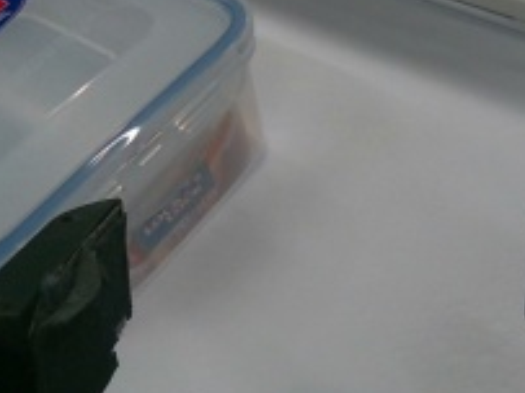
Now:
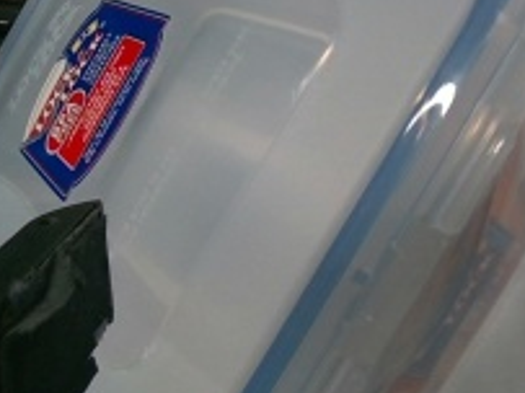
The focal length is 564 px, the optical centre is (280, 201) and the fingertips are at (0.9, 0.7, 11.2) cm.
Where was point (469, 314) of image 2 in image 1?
[180, 223]
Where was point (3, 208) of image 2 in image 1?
out of view
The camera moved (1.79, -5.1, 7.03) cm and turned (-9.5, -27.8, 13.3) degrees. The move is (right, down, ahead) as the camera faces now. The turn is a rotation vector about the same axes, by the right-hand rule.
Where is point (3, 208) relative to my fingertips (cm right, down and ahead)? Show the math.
In image 1: out of view, so can't triangulate
Depth by eye ≈ 16.1 cm
Right of the camera = (x - centre x) * depth / focal length = (3 - 280) * 16.1 / 564 = -7.9 cm
Down from the camera = (y - centre y) * depth / focal length = (208 - 201) * 16.1 / 564 = 0.2 cm
From the fingertips = (right, down, depth) - fingertips = (-7.9, 0.2, 16.1) - (0.9, 0.7, 11.2) = (-8.8, -0.5, 4.9) cm
Would closing now pinch that exact spot? no
